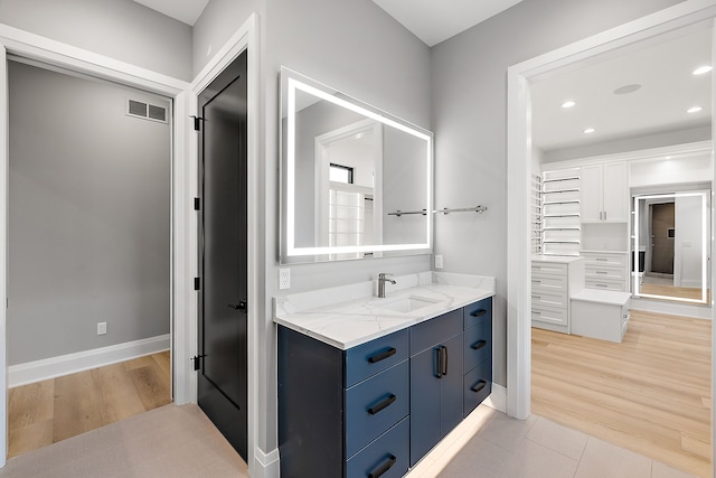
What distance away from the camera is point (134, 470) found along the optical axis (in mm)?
1720

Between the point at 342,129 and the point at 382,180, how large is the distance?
0.50 m

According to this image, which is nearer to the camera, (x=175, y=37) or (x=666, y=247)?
(x=175, y=37)

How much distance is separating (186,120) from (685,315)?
690cm

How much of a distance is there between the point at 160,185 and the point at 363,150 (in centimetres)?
244

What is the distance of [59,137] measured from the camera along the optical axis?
2.82 m

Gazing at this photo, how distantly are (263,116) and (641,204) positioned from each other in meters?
6.23

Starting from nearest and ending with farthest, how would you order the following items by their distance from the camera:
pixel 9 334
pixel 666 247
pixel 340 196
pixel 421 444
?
pixel 421 444 → pixel 340 196 → pixel 9 334 → pixel 666 247

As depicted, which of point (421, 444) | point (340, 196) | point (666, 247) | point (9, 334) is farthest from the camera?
point (666, 247)

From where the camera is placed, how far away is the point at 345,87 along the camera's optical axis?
2.03m

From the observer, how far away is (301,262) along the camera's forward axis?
5.74 feet

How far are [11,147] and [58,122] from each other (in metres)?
0.39

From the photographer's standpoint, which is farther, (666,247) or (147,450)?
(666,247)

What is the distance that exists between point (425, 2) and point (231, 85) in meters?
1.45

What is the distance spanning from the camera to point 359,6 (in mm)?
2109

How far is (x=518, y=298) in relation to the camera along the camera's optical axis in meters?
2.19

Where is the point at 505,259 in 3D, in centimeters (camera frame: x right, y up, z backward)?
(105, -14, -228)

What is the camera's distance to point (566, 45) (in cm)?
199

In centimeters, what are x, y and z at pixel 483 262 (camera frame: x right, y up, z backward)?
(95, -18, -240)

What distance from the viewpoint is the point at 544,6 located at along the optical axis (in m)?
2.08

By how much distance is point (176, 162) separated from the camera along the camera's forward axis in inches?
89.8

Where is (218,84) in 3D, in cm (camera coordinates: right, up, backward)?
(-90, 100, -206)

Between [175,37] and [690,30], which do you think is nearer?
[690,30]
